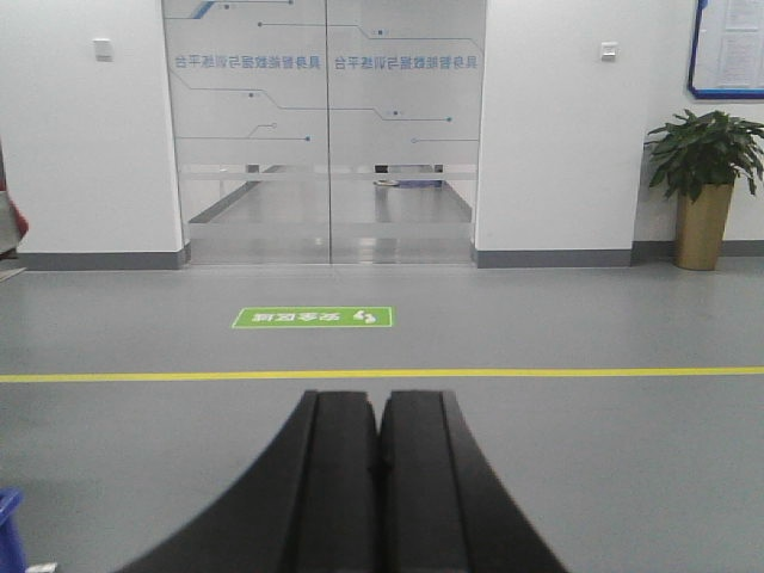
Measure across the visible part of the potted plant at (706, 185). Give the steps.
Physical size ≈ 93.6 cm
Endpoints: (706, 115), (706, 269)
Apparent size = 269 - 115 = 154 px
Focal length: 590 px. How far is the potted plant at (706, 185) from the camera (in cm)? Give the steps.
Depth = focal length * physical size / apparent size = 590 * 93.6 / 154 = 358.6 cm
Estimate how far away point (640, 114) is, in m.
3.49
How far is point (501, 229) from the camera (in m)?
3.65
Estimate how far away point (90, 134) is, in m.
3.51
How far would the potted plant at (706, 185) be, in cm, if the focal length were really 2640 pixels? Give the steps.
Depth = focal length * physical size / apparent size = 2640 * 93.6 / 154 = 1604.6 cm
